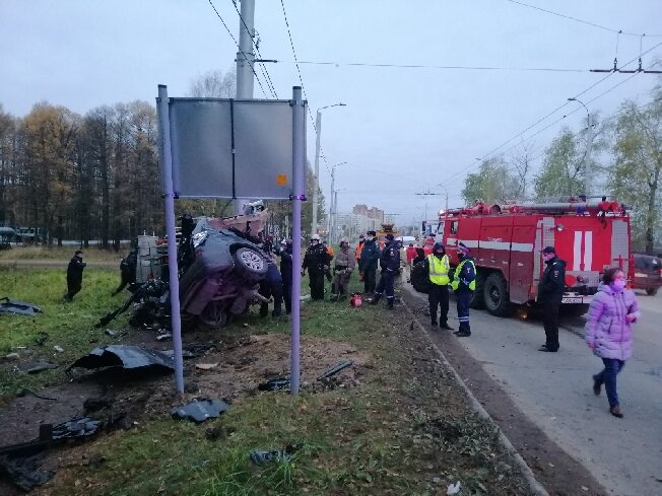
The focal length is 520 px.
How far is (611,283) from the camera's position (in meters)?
5.91

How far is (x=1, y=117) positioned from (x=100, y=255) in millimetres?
14628

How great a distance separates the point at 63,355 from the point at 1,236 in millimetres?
45634

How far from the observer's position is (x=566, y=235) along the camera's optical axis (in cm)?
1112

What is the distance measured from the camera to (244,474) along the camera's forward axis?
3.43 metres

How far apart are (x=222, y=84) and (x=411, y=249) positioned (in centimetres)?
2226

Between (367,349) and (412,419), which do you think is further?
(367,349)

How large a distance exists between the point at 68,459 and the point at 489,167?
5860cm

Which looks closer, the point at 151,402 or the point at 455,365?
the point at 151,402

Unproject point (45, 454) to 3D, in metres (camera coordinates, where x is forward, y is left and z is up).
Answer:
(4.21, 2.33, -1.69)

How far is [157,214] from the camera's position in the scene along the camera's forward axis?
44.3m

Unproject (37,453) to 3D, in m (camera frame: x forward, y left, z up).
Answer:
(4.20, 2.38, -1.67)

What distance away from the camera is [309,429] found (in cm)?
428

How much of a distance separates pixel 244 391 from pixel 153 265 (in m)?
8.06

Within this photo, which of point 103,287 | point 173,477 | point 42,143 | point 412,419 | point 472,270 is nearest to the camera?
point 173,477

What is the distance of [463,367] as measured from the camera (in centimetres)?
778

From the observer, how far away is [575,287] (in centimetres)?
1106

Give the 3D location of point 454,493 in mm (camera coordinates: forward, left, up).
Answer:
(3471, -826, -1646)

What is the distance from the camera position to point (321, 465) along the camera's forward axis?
3680 millimetres

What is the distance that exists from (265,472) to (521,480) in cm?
191

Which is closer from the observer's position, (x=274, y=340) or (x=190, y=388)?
(x=190, y=388)

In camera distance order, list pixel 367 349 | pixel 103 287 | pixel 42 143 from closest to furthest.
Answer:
pixel 367 349 → pixel 103 287 → pixel 42 143

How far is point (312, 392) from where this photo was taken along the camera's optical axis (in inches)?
207
